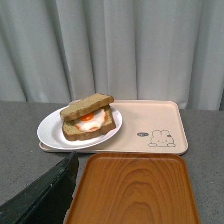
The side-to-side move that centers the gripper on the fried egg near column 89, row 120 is 0.134 m to the left.
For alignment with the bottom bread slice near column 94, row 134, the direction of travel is left.
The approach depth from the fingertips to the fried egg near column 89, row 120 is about 0.349 m.
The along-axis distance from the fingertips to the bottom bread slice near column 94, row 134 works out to 0.318 m.
